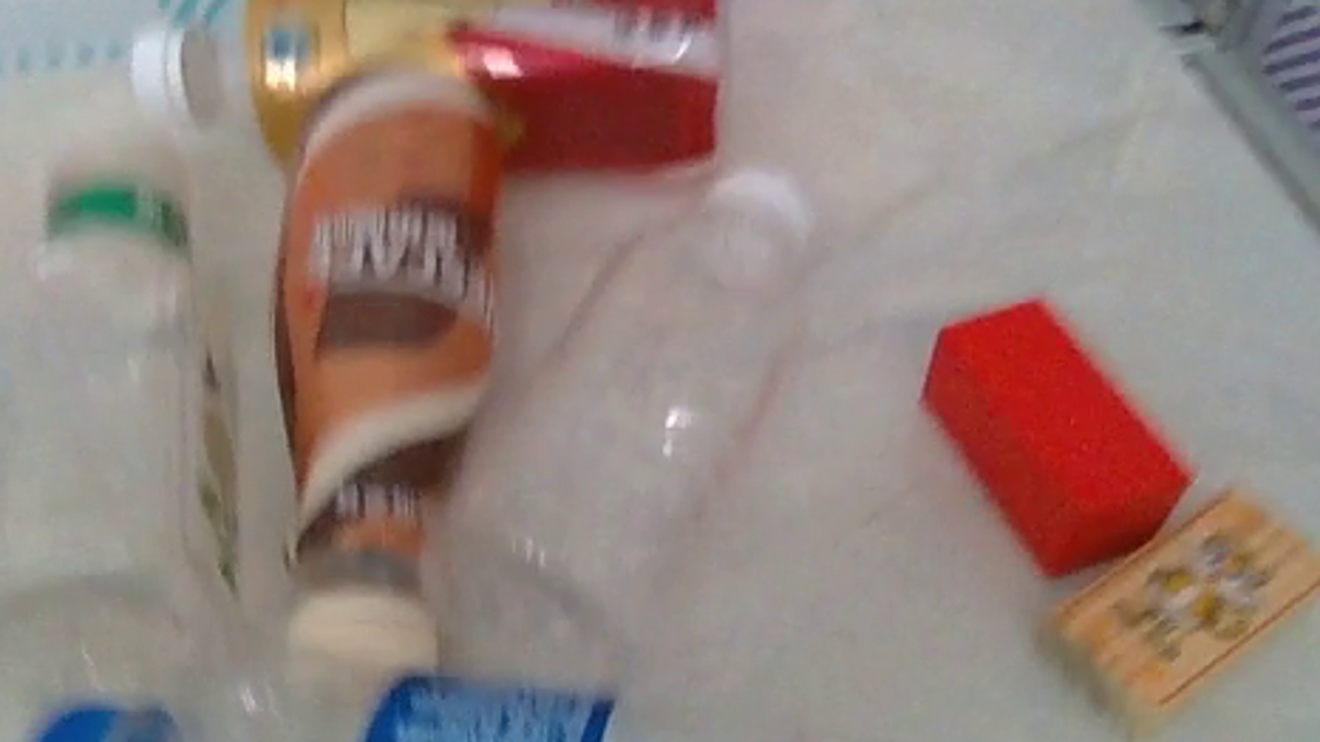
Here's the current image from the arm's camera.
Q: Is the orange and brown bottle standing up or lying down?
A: It is lying down on the pale surface.
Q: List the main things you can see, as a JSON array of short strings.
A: ["orange and brown bottle with a cream cap", "clear bottle with a white cap", "clear bottle with a green band", "red and gold container", "white cap", "red block", "light wooden-looking block with a flower design", "blue labels"]
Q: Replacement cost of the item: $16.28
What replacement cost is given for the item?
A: The replacement cost given is $16.28.
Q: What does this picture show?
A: A blurry view of several bottles and containers on a pale cloth-like surface, with a red block and a flower-patterned block off to the right.
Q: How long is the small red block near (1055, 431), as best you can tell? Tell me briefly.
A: close to 2.6 inches
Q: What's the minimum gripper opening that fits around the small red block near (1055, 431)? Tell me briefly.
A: Looks like 1.5 inches.
